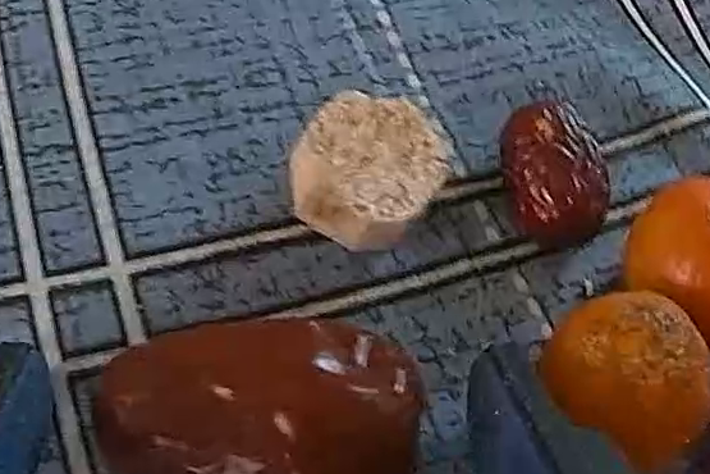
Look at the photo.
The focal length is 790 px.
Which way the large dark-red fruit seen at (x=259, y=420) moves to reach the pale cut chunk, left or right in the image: right.
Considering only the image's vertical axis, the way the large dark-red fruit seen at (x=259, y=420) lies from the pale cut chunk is down.
